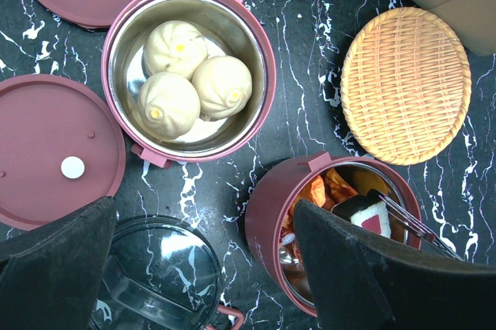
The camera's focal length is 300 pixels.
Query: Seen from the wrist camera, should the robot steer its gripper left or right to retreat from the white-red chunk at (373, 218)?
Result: left
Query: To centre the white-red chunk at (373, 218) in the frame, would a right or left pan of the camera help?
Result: right
